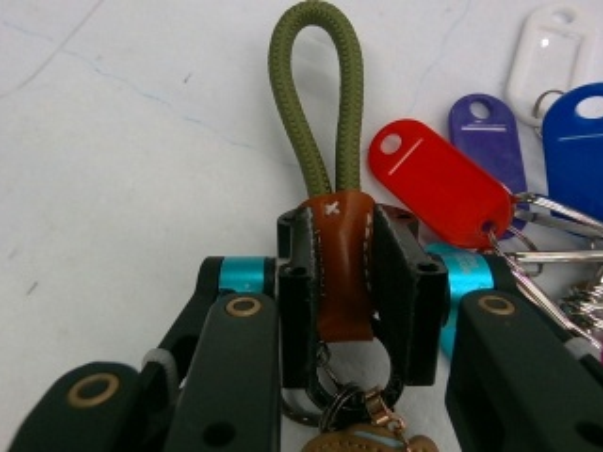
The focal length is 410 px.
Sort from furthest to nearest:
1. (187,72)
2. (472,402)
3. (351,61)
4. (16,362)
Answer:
(187,72) > (16,362) > (351,61) > (472,402)

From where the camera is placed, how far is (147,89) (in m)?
0.148

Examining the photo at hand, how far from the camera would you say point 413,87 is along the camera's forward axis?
0.136 m

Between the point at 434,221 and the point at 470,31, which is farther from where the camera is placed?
the point at 470,31

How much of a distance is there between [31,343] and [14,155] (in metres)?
0.068

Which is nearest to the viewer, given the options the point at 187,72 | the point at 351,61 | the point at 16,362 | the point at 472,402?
the point at 472,402

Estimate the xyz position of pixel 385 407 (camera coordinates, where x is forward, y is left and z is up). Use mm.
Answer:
(86, -18, -38)

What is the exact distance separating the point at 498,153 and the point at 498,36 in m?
0.045

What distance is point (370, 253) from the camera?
3.69 inches

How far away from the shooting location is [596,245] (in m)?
0.110

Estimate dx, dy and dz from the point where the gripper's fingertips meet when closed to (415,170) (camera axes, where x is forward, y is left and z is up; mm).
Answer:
(9, -25, 23)

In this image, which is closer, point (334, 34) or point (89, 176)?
point (334, 34)

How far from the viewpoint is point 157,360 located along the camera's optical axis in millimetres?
66

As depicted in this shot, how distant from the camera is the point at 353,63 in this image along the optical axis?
0.103 metres

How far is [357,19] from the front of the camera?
0.479 ft

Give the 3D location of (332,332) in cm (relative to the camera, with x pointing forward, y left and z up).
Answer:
(9.1, -0.7, -2.3)

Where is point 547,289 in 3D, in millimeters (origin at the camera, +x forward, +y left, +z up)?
(114, -69, -18)

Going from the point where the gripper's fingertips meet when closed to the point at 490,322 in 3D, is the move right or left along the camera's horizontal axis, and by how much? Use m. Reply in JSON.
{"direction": "right", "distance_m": 0.021}

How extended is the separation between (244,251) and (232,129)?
43 mm

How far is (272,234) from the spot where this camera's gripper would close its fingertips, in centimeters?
2.4

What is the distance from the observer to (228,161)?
13.6cm

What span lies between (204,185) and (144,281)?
3.6 cm

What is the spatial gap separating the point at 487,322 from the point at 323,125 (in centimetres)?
8.9

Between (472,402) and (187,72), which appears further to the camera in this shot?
(187,72)

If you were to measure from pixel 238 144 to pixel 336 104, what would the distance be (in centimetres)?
3.5

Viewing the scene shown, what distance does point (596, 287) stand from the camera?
4.12 inches

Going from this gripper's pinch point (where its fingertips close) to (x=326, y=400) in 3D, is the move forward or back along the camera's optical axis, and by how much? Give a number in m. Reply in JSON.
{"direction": "back", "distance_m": 0.026}
